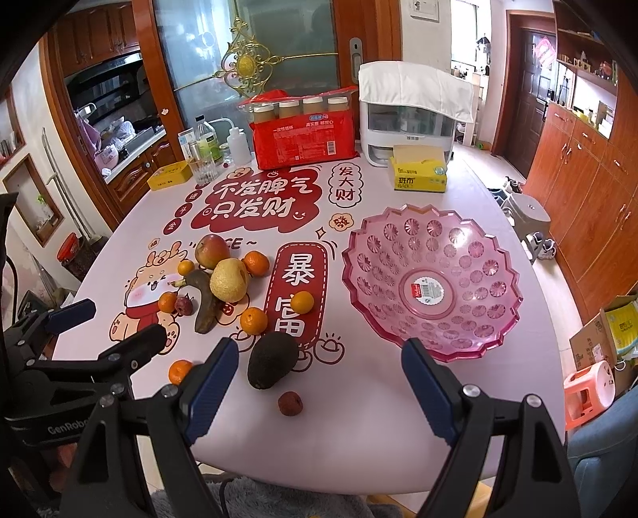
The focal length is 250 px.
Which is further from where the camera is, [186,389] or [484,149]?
[484,149]

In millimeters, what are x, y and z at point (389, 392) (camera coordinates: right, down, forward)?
(91, 154, 280)

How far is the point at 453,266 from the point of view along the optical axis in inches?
14.81

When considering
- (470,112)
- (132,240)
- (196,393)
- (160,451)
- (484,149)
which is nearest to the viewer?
(160,451)

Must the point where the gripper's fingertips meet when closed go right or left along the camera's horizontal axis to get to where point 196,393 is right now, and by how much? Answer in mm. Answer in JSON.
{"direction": "left", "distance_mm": 47}

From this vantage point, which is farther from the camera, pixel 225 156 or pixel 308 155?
pixel 225 156

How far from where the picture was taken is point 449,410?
67mm

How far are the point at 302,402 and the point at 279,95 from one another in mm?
711

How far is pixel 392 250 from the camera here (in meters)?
0.394

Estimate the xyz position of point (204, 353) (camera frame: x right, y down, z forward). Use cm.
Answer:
(-17.9, 12.3, 33.5)

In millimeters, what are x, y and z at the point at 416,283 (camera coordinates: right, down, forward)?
(156, 15, 374)

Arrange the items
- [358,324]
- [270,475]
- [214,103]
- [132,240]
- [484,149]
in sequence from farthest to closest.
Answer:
[484,149], [214,103], [132,240], [358,324], [270,475]

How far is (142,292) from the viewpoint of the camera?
42.3cm

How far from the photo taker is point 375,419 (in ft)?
0.854

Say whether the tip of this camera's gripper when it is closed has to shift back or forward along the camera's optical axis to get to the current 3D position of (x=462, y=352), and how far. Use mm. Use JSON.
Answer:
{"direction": "forward", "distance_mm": 104}

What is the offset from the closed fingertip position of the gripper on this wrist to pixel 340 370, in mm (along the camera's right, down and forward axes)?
(27, 92, 178)

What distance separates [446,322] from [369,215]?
10.76 inches

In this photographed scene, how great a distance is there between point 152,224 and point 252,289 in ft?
1.459

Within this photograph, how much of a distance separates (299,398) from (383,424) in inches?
4.40

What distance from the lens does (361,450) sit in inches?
9.35

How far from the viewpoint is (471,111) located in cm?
42.2

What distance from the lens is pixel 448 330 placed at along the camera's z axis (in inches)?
11.94

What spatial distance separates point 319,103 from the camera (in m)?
0.543

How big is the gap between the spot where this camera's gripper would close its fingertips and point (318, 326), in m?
0.226

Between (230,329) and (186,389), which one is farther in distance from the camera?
(230,329)

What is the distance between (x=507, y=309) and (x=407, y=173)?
1.232ft

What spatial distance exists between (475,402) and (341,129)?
27.11 inches
